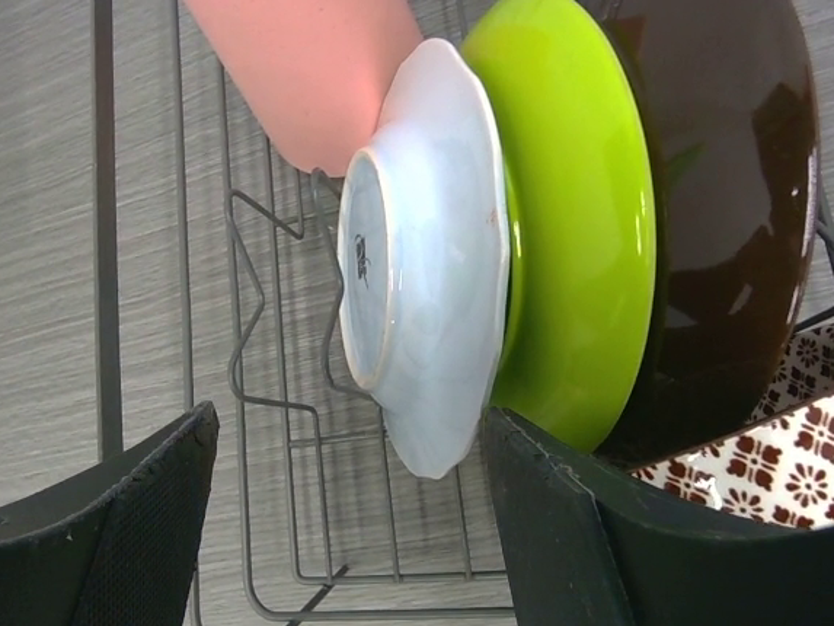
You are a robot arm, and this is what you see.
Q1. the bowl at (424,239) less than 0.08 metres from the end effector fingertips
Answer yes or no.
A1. yes

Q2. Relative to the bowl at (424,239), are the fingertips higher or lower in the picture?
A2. lower

